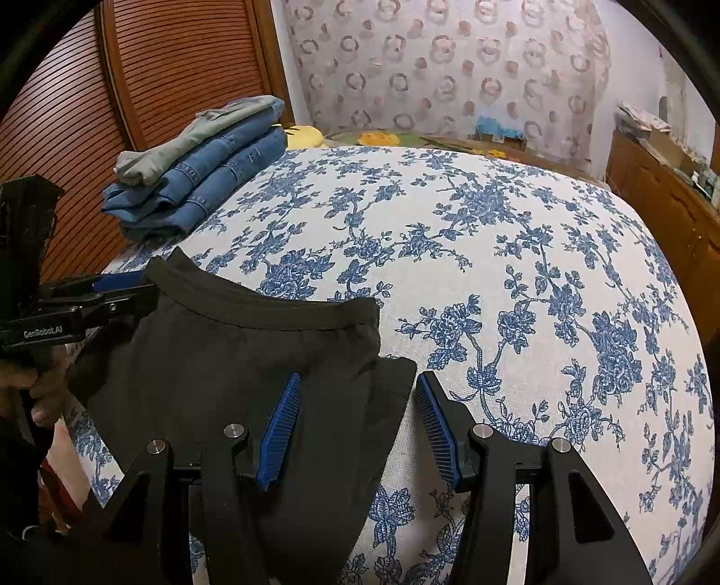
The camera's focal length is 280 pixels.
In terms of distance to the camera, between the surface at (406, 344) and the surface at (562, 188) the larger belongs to the surface at (562, 188).
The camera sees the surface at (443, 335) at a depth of 0.150 m.
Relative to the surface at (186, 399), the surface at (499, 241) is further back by 0.069 m.
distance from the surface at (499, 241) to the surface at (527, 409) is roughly 0.136 m
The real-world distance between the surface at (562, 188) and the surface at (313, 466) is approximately 0.383 m.
